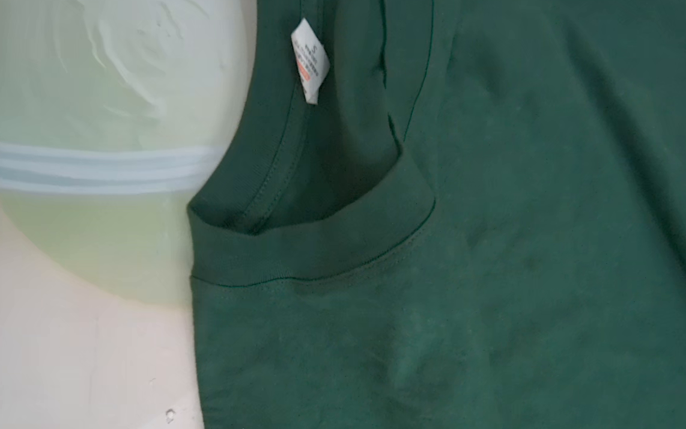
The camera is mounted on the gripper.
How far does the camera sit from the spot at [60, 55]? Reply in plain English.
The distance between the camera and the spot at [60, 55] comes out to 191 millimeters.
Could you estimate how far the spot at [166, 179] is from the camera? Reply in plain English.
Measured from the camera, the spot at [166, 179] is 192 millimeters away.
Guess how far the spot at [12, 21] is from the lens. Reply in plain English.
The spot at [12, 21] sits 189 millimeters from the camera.
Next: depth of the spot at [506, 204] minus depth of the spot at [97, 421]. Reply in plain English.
The depth of the spot at [506, 204] minus the depth of the spot at [97, 421] comes out to 51 millimeters.
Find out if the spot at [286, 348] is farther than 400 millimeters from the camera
No.
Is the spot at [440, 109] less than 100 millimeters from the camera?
No.
